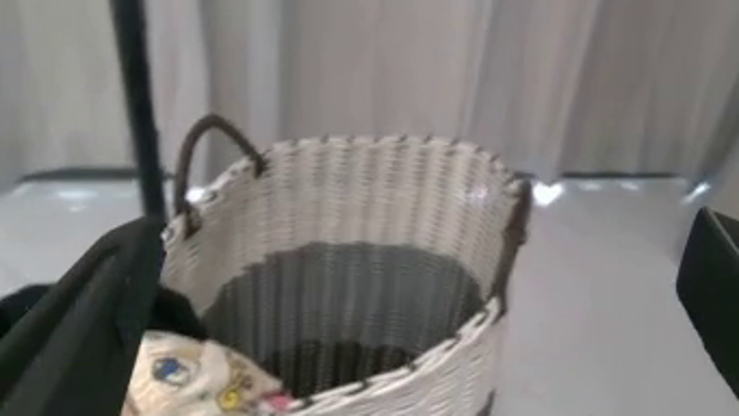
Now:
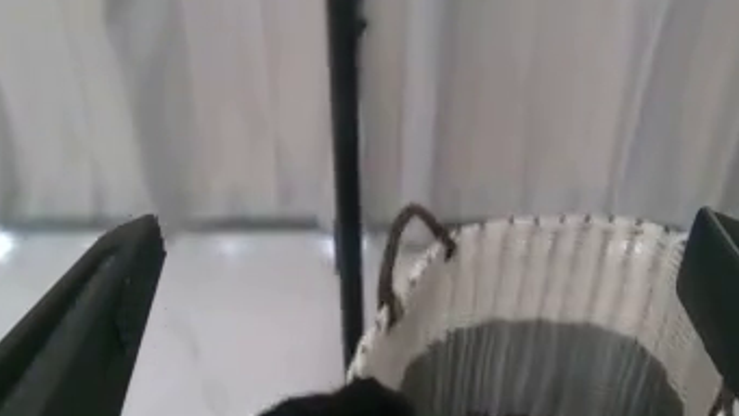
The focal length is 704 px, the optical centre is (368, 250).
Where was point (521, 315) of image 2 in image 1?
[343, 238]
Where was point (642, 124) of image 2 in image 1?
[487, 72]
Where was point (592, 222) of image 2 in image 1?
[409, 141]
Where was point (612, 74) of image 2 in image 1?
[456, 21]
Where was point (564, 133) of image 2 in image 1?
[413, 80]
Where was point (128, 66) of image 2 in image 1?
out of view
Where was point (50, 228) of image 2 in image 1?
out of view
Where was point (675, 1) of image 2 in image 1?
out of view
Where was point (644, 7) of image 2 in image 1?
out of view
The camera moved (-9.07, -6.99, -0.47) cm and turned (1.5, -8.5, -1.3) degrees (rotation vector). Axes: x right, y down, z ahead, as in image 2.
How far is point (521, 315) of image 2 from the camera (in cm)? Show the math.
Same point in image 1: (343, 238)
Lens distortion: small
Without the rotation = (343, 238) rotated by (-1.5, 8.5, 1.3) degrees = (448, 257)
Disparity in x = 448 - 521 = -73 px
Pixels from centre = 448 - 368 = 80 px
Depth = (focal length * move right - pixels from centre * move ahead) / disparity = (704 * (-9.07) - 80 * (-0.47)) / (-73) = (-6385.28 - (-37.6)) / (-73) = -6347.68 / (-73) = 87.0 cm
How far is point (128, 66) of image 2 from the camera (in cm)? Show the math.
Same point in image 1: out of view, so can't triangulate
Depth by eye: about 137.3 cm
